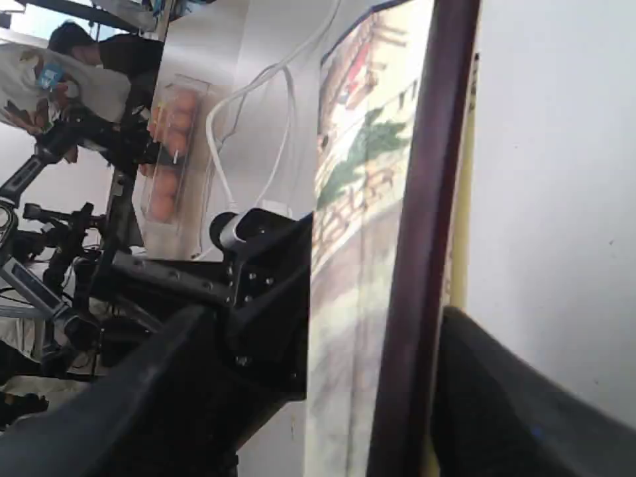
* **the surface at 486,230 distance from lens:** 36cm.
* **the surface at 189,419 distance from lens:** 10cm.
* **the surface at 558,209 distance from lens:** 31cm.
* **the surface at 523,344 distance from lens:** 32cm.
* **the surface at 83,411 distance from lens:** 8cm.
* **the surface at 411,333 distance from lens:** 10cm.
